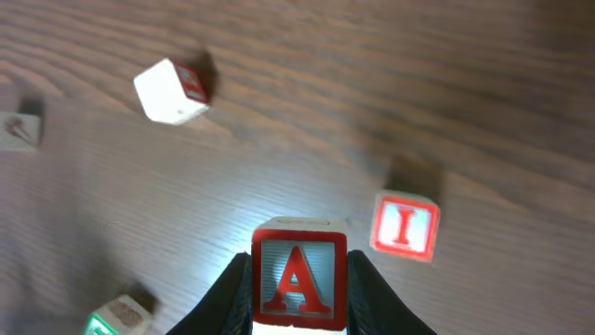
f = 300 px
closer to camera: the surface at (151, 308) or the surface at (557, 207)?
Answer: surface at (557, 207)
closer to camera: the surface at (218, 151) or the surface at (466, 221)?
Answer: surface at (466, 221)
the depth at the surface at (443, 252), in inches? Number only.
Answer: 7.1
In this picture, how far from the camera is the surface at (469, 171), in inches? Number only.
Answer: 6.9
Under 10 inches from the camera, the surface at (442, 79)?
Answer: Yes.
